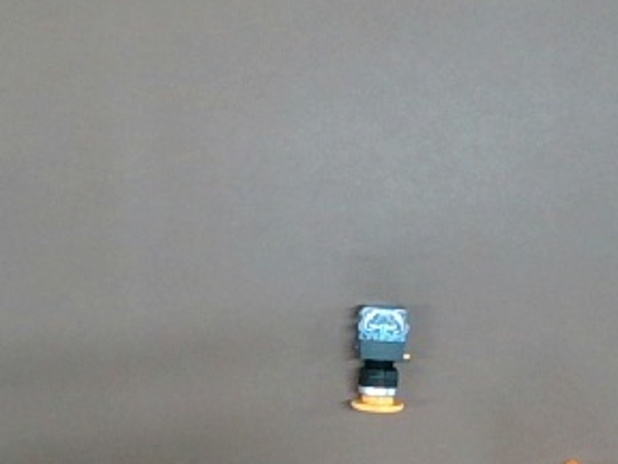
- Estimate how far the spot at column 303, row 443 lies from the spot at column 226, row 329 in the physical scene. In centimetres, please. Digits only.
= 10.5
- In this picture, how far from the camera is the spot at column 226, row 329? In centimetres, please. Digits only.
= 62.4
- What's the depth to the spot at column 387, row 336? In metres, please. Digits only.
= 0.598
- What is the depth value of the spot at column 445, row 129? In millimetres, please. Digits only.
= 626
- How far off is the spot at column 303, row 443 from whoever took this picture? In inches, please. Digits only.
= 24.6
